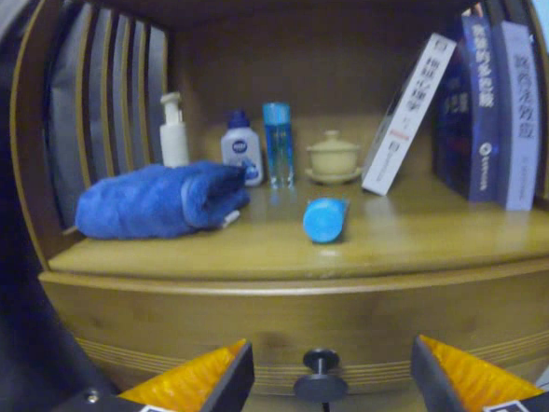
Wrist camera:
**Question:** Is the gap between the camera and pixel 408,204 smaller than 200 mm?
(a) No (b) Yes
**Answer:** a

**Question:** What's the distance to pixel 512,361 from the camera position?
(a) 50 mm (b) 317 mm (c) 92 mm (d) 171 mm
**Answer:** d

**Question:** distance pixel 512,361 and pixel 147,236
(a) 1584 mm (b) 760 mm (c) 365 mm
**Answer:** c

